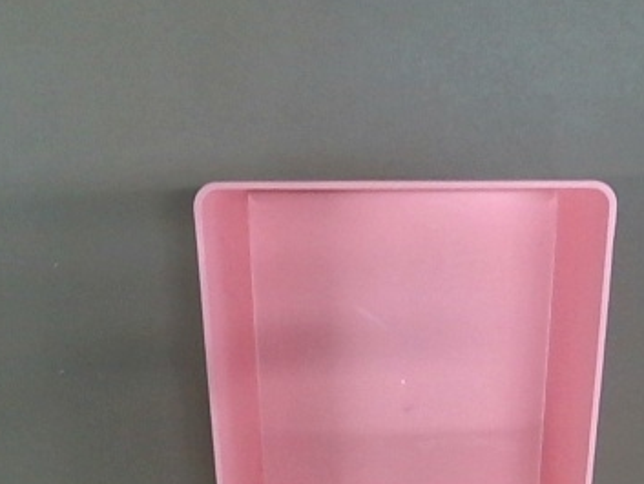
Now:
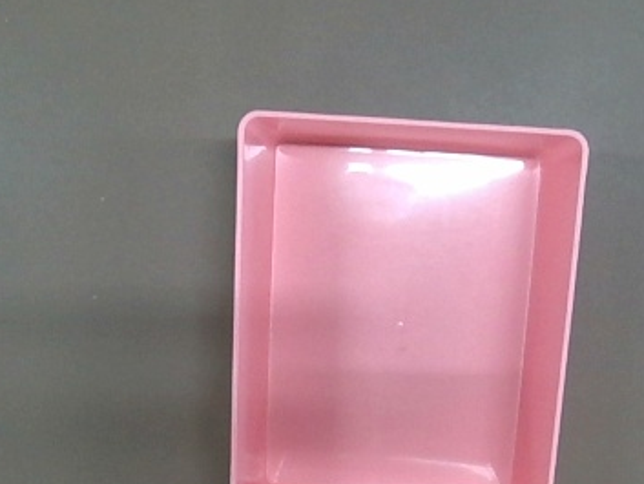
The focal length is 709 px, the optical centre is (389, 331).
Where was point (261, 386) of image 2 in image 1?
[254, 461]
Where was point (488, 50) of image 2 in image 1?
[489, 63]
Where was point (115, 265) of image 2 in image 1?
[80, 336]
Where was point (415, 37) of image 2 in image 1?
[401, 54]
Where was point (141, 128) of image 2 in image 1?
[89, 182]
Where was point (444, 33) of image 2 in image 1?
[435, 47]
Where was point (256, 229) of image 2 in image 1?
[230, 301]
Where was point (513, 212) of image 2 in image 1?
[526, 252]
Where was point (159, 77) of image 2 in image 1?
[103, 122]
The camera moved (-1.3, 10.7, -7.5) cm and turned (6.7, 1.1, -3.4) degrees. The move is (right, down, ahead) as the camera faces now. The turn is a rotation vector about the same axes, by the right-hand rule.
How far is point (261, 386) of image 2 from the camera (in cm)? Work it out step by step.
Match in image 1: (254, 461)
Lens distortion: small
Without the rotation = (254, 461) rotated by (-6.7, -1.1, 3.4) degrees = (226, 541)
Shift in y = 541 - 386 = 155 px
Pixels from centre = 541 - 331 = 210 px
Depth = (focal length * move down - pixels from centre * move ahead) / shift = (709 * 10.7 - 210 * (-7.5)) / 155 = (7586.3 - (-1575)) / 155 = 9161.3 / 155 = 59.1 cm
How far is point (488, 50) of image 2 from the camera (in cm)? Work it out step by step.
Match in image 1: (489, 63)
Lens distortion: small
Without the rotation = (489, 63) rotated by (-6.7, -1.1, 3.4) degrees = (485, 160)
Shift in y = 160 - 50 = 110 px
Pixels from centre = 160 - 331 = -171 px
Depth = (focal length * move down - pixels from centre * move ahead) / shift = (709 * 10.7 - (-171) * (-7.5)) / 110 = (7586.3 - 1282.5) / 110 = 6303.8 / 110 = 57.3 cm
